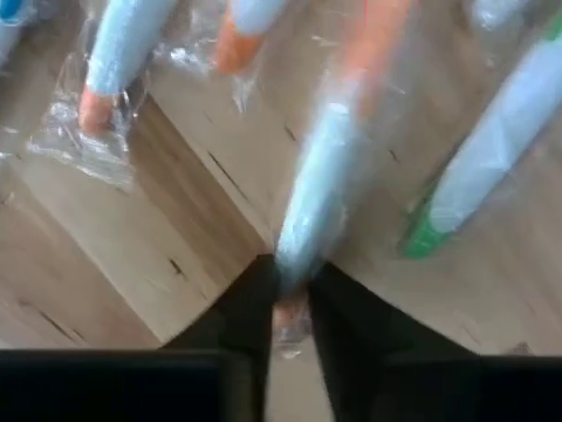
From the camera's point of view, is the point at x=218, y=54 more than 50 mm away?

Yep.

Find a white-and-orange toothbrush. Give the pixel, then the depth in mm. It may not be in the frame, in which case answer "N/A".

x=323, y=195, 93 mm

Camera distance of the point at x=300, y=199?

Roughly 96 mm.

